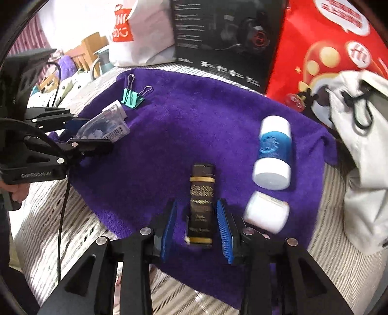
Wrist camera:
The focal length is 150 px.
> What depth would a depth sensor at the camera report for the white bottle at (272,152) in metres? Digits only.
0.122
> Distance between point (96,80) and the dark brown box at (201,206) please
(Unit: metres) Digits only.
0.466
> How far is it from the white bottle at (272,152) over to point (114,123) in metres? Digits only.
0.171
> In terms of distance to the camera, which is greater: the dark brown box at (201,206) or point (183,147)?
point (183,147)
> Find the real distance, not the image one, between point (175,176) and point (183,147). (Unit: metres) Digits only.
0.037
> how far away is point (183,38) from point (127,178)
(Unit: metres) Digits only.
0.283
> Tell me how far into the scene point (96,80) sits, measured from the camera. (Unit: metres) Digits only.
0.318
> From where this photo was taken, how far away is point (183,38) in metres? Digits only.
0.220
